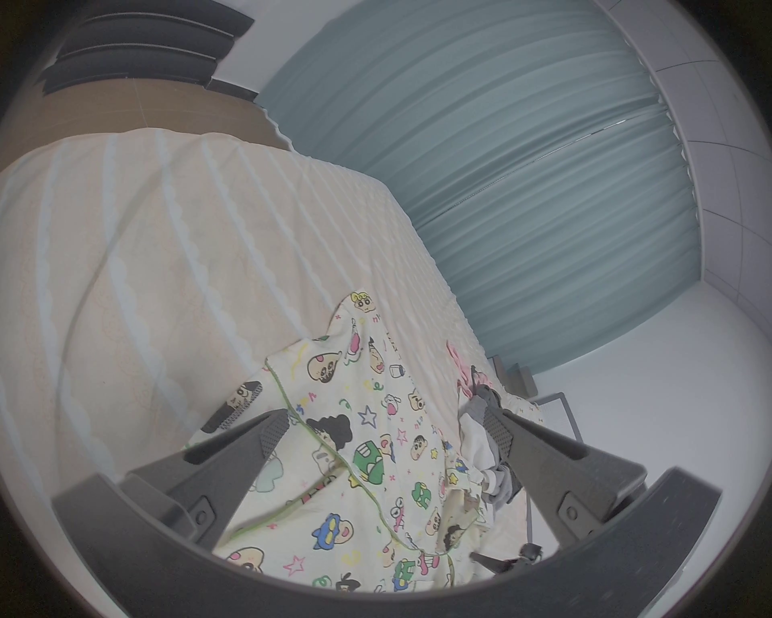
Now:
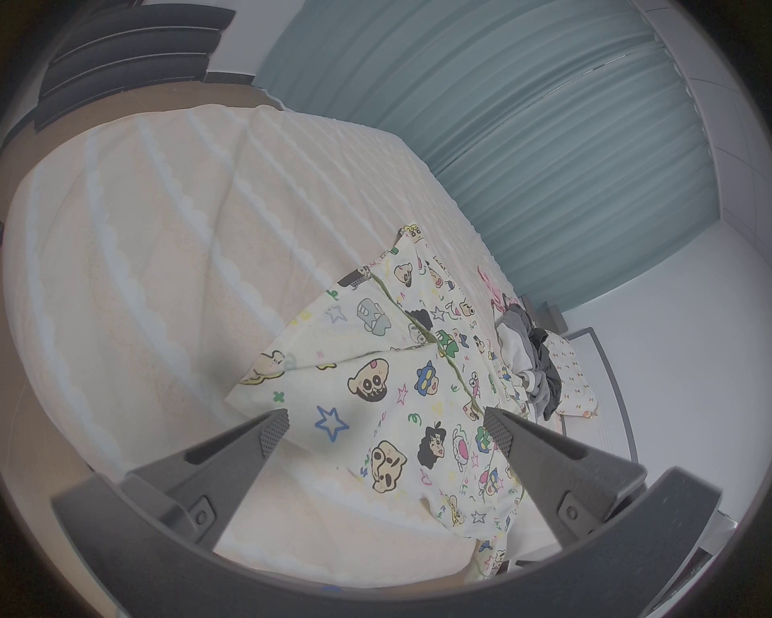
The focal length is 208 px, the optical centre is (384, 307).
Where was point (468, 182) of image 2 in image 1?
[451, 238]
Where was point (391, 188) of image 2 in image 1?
[351, 251]
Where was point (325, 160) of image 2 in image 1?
[263, 216]
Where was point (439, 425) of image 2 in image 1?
[348, 576]
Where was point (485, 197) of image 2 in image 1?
[466, 255]
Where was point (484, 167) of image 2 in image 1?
[468, 226]
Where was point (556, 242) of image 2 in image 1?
[533, 305]
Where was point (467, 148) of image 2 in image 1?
[454, 204]
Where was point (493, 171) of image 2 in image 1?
[477, 230]
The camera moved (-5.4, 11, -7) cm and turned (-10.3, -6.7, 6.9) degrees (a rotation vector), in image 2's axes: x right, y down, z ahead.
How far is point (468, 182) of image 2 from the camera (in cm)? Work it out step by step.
In image 1: (451, 238)
Lens distortion: too large to triangulate
Estimated depth ≈ 121.9 cm
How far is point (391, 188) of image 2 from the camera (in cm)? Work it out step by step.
In image 1: (351, 251)
Lens distortion: too large to triangulate
Estimated depth ≈ 46.9 cm
